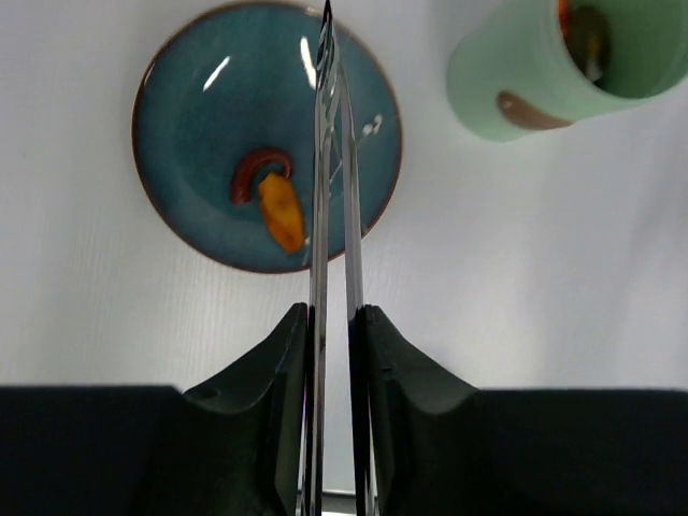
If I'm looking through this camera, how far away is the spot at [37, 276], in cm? Around 35.4 cm.
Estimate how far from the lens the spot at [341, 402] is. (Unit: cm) About 40.4 cm from the camera.
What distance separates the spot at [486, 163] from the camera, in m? Somewhere near 0.388 m.
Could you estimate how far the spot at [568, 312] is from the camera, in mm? Its depth is about 419 mm.
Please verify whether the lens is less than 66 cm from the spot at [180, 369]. yes
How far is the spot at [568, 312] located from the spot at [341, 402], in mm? roughly 244 mm
